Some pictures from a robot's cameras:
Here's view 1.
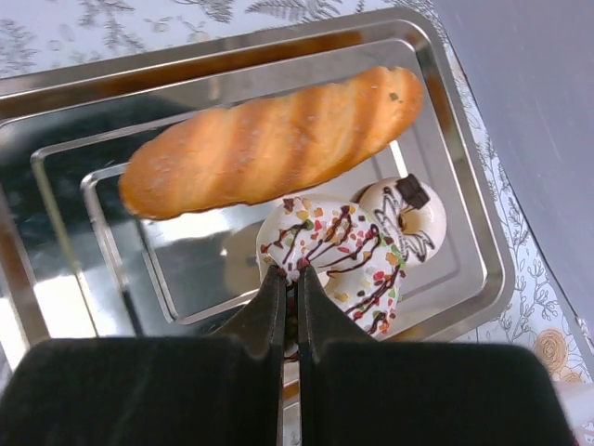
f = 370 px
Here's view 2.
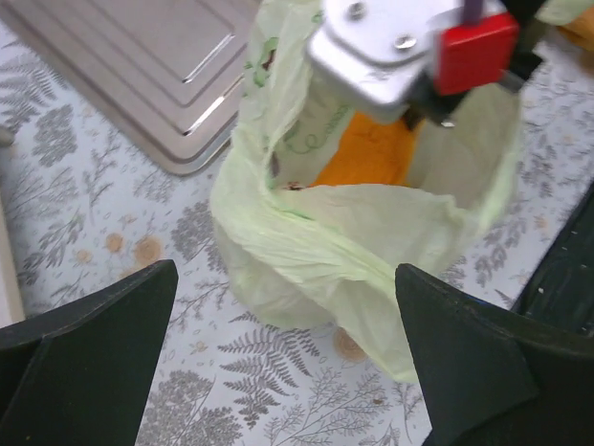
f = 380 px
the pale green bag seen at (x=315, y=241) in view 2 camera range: 215 mm
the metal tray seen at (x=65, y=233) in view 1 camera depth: 222 mm
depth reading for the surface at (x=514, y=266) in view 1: 314 mm
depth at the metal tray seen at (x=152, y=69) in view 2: 426 mm
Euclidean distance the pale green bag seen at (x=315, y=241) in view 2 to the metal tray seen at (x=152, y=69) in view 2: 332 mm
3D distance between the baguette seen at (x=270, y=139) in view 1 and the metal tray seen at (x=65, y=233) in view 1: 138 mm
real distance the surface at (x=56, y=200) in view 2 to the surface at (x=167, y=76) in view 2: 187 mm
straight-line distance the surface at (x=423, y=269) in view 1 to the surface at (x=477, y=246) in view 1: 56 mm
